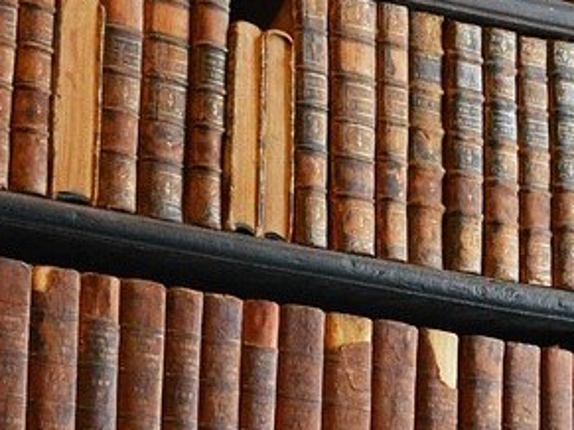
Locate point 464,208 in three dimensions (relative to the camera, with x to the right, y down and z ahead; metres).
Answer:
(0.18, -0.01, 2.61)

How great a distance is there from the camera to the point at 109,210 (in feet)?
8.03

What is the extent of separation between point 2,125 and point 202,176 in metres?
0.20

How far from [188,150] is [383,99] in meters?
0.22

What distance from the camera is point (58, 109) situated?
2.45 meters

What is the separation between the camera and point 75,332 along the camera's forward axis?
240cm

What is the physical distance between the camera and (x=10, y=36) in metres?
2.44

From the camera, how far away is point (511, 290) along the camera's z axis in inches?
103

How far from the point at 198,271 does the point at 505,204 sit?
319 millimetres

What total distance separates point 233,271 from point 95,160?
0.64 feet

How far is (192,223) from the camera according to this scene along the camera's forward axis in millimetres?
2486

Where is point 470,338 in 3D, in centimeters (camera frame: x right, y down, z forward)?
(18, 12, 258)

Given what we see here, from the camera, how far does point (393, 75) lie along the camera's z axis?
2.62m

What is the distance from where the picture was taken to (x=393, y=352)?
254 cm

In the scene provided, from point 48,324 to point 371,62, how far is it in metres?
0.46

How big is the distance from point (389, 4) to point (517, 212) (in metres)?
0.25

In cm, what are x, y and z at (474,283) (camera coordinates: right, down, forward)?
(19, 7, 260)

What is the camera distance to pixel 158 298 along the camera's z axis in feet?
8.02
